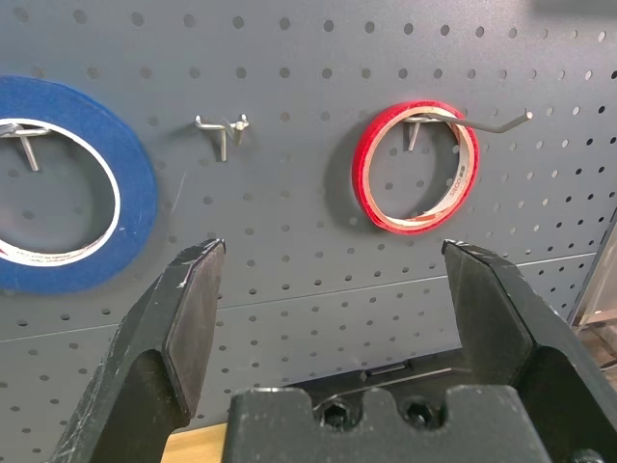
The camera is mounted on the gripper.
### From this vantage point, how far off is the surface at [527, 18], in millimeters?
about 241 mm

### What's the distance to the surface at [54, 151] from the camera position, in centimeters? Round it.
about 20 cm

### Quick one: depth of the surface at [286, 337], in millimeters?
about 299 mm

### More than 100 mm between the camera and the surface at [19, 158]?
yes

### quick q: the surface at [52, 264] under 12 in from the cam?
yes

